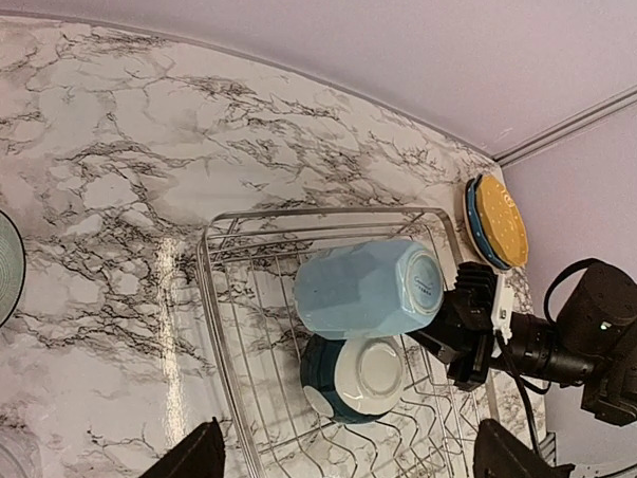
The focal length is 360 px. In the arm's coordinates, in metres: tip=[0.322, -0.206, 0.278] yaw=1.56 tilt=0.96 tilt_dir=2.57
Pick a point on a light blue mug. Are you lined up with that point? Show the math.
Light blue mug: at (378, 288)
Where the gripper would land if lowered vertically: (179, 391)
Offset right in the picture ~ 0.097 m
Offset up in the picture ~ 0.080 m
Picture right, in the arm's axes = (cos(yaw), sin(yaw)) = (cos(1.56), sin(1.56)) = (0.011, 1.000)
Picture up, in the arm's axes = (-sin(yaw), cos(yaw)) = (-1.000, 0.011)
Move = offset right * picture right + offset up * picture up = 0.097 * (0.011, 1.000) + 0.080 * (-1.000, 0.011) = (-0.079, 0.098) m
Goal = tip + move = (0.322, -0.206) + (-0.079, 0.098) = (0.243, -0.108) m
Distance to move = sqrt((-0.079)**2 + 0.098**2) = 0.126 m
Lined up (within 0.02 m)? 0.126 >= 0.02, so no
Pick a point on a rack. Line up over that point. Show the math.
Rack: at (407, 457)
Where the gripper would land if lowered vertically: (179, 391)
Offset right in the picture ~ 0.299 m
Offset up in the picture ~ -0.098 m
Picture right, in the arm's axes = (cos(yaw), sin(yaw)) = (cos(1.56), sin(1.56)) = (0.011, 1.000)
Picture up, in the arm's axes = (-sin(yaw), cos(yaw)) = (-1.000, 0.011)
Move = offset right * picture right + offset up * picture up = 0.299 * (0.011, 1.000) + (-0.098) * (-1.000, 0.011) = (0.101, 0.298) m
Goal = tip + move = (0.322, -0.206) + (0.101, 0.298) = (0.423, 0.092) m
Distance to move = sqrt(0.101**2 + 0.298**2) = 0.315 m
Already lined up (within 0.02 m)? 0.315 >= 0.02, so no
